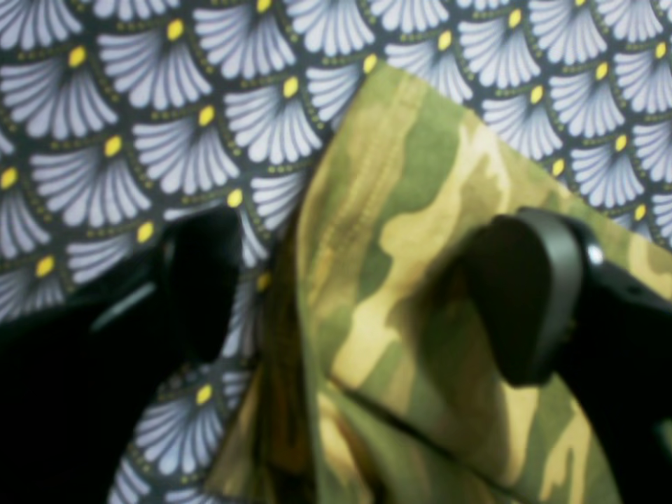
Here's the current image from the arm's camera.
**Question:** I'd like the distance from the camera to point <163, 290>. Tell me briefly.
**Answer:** The camera is separated from point <163, 290> by 7.2 centimetres.

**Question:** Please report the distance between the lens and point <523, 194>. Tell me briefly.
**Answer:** The distance from the camera to point <523, 194> is 12.6 centimetres.

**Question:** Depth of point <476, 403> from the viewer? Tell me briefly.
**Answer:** From the lens, point <476, 403> is about 12.1 centimetres away.

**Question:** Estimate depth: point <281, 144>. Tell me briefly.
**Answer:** The z-distance from the camera to point <281, 144> is 12.2 centimetres.

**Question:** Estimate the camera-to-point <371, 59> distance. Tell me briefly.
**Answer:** From the lens, point <371, 59> is about 12.4 centimetres away.

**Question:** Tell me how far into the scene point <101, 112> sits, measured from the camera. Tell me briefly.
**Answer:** The z-distance from the camera to point <101, 112> is 11.6 centimetres.

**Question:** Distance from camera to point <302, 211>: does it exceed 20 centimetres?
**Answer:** no

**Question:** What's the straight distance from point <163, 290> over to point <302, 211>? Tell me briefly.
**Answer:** Measured point to point, point <163, 290> and point <302, 211> are 5.4 centimetres apart.

